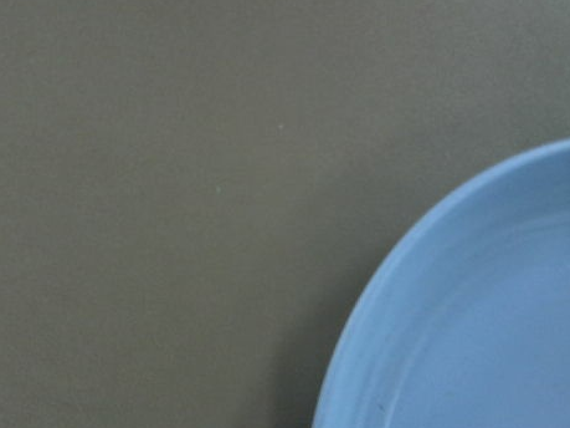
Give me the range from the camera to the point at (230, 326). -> Estimated at 16.1 centimetres.
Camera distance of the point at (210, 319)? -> I'd say 16.0 centimetres.
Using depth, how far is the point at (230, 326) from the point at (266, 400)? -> roughly 2.3 centimetres
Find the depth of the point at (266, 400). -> Approximately 16.0 centimetres.
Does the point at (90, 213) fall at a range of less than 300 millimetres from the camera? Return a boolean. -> true
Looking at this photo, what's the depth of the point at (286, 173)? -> I'd estimate 17.0 centimetres.
